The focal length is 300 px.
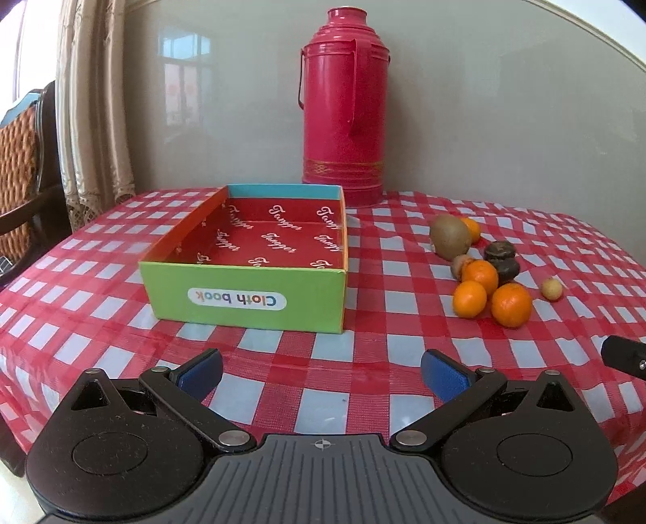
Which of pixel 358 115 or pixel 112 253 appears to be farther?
pixel 358 115

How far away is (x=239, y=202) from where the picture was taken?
16.54 inches

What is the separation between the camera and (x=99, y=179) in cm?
55.4

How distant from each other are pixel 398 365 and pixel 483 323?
4.01 inches

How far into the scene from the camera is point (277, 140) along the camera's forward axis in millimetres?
594

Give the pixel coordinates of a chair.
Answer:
(20, 169)

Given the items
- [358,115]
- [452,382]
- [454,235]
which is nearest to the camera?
[452,382]

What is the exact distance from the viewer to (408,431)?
0.063 metres

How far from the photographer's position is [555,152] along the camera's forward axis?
508mm

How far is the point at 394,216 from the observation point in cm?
47.4

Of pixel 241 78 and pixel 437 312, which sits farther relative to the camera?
pixel 241 78

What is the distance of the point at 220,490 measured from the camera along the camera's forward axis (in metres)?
0.043

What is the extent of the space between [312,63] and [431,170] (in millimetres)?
335

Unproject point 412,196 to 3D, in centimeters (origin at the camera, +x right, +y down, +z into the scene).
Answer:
(17.6, -16.4, 56.7)

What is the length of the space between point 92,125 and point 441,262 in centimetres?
78.4

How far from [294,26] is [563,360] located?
2.323ft

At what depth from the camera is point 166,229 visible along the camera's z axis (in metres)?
0.412

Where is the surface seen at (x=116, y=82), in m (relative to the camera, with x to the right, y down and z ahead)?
(-0.490, -0.467, 0.470)

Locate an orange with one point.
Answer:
(472,228)

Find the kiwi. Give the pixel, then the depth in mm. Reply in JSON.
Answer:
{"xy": [448, 236], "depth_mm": 327}
